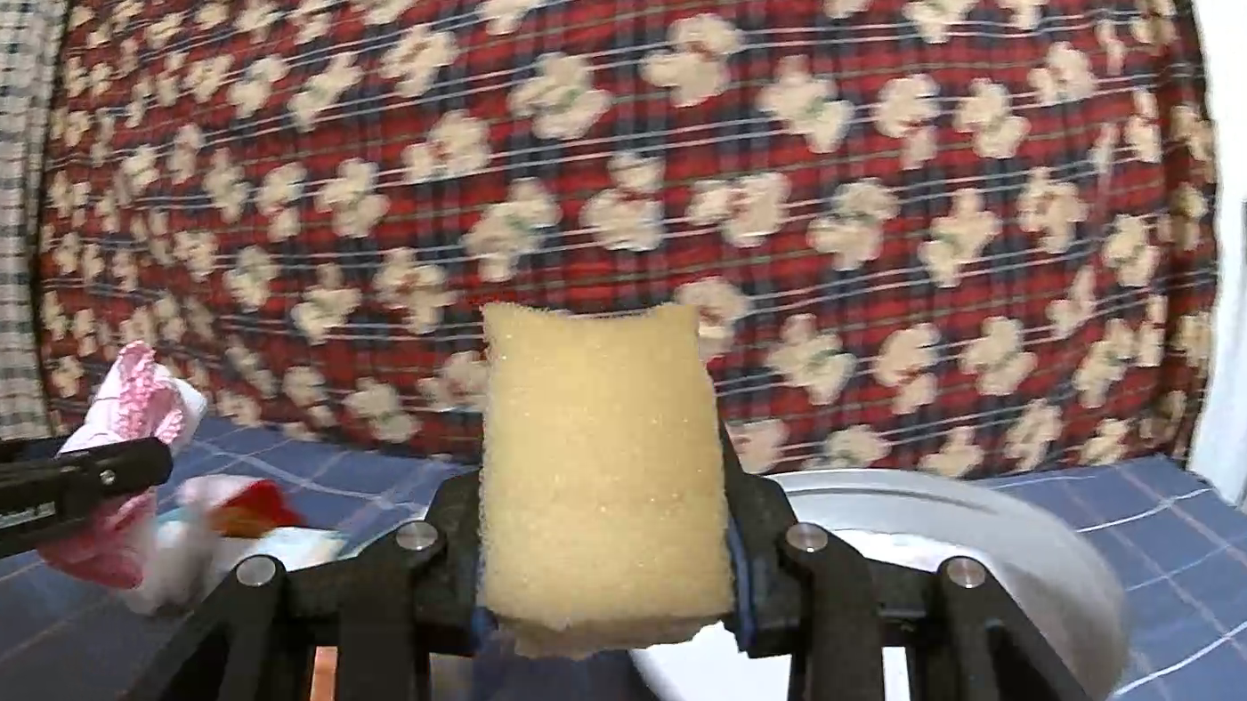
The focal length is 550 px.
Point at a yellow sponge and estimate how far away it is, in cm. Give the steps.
Pixel: (602, 466)
Opposite edges: (481, 480), (722, 478)
Size in the image = sqrt((722 - 481)^2 + (480 - 478)^2) = 241 px
True size ≈ 4.0 cm
Distance = focal length * true size / size in the image = 550 * 4.0 / 241 = 9.1 cm
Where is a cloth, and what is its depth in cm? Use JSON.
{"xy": [820, 45], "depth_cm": 39.0}
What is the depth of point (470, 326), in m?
0.459
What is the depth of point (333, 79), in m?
0.452
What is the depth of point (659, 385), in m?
0.099
